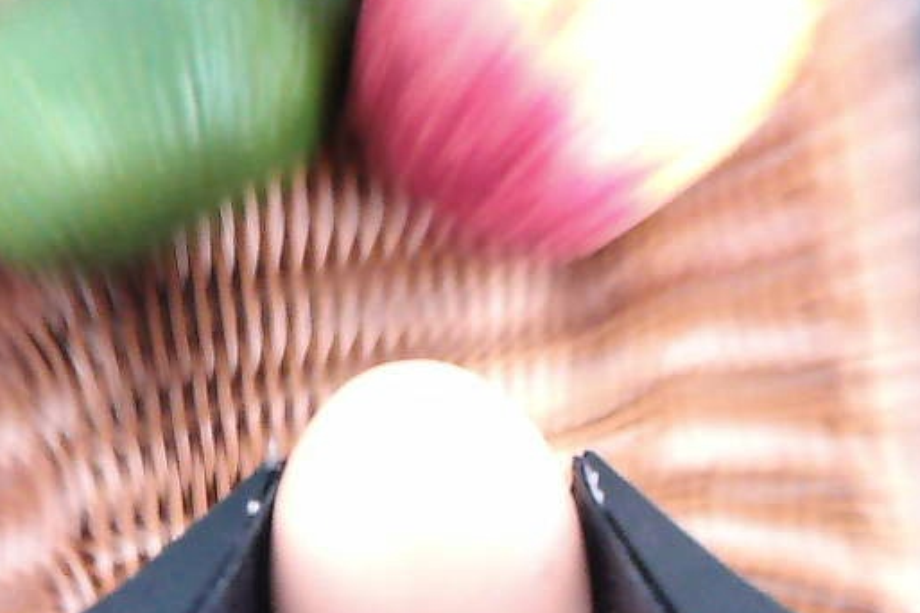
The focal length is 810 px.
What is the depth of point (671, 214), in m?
0.18
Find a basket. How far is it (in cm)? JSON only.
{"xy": [759, 352], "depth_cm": 16.9}
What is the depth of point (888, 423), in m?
0.15
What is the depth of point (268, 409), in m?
0.19
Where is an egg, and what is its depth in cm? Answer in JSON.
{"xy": [433, 579], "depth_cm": 9.8}
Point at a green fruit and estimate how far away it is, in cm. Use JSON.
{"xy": [88, 108], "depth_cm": 13.5}
